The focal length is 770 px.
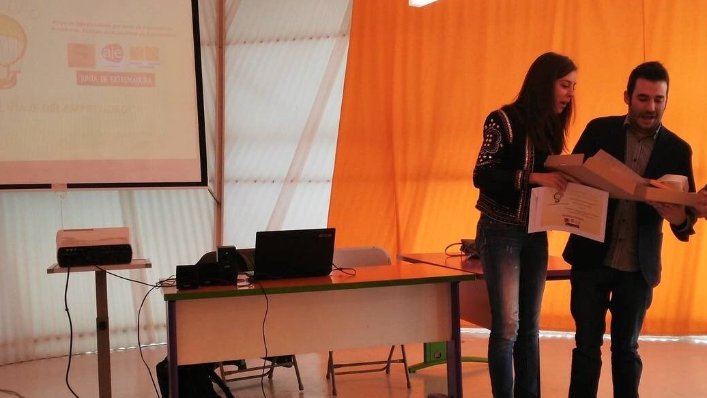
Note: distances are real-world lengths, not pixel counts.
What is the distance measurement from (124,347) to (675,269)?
4.24 m

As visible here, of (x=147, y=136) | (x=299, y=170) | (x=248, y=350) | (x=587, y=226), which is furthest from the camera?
(x=299, y=170)

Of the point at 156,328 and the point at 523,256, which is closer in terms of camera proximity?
the point at 523,256

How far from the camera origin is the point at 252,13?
266 inches

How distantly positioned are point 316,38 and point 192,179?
176 centimetres

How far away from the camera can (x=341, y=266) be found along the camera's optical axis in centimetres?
465

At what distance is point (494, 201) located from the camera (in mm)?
3138

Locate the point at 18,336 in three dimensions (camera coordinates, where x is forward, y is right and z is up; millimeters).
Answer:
(5761, -2401, -994)

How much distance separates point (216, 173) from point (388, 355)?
2.47m

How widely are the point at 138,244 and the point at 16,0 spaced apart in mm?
1972

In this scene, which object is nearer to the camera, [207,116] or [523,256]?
[523,256]

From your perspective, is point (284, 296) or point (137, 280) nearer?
point (284, 296)

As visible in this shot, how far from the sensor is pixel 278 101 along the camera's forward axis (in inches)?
265

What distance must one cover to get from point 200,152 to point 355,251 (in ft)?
5.42

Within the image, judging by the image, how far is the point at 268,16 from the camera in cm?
673

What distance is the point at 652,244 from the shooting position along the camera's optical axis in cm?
305

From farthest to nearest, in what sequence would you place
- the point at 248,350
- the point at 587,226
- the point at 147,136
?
the point at 147,136
the point at 248,350
the point at 587,226

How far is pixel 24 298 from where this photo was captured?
5.79 metres

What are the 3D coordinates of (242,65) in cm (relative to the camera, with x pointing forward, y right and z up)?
(674, -94, 114)

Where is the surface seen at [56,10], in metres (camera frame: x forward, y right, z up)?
(5.57, -2.05, 1.30)

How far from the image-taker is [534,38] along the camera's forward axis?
6.03m

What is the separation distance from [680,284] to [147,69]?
13.8 ft

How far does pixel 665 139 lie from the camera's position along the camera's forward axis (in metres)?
3.09
